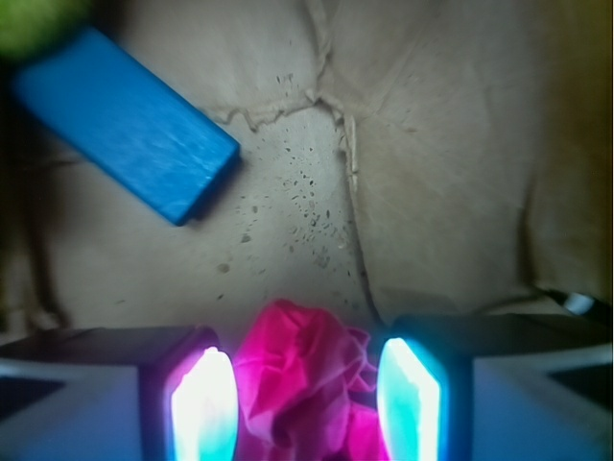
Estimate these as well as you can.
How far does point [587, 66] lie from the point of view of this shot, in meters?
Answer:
Its depth is about 0.078 meters.
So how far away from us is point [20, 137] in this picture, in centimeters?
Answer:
Its depth is about 9.4 centimeters.
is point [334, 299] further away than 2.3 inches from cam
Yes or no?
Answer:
Yes.
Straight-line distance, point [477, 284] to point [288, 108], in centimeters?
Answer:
It's about 8.9 centimeters.
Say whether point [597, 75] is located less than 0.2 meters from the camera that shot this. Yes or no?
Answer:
Yes.
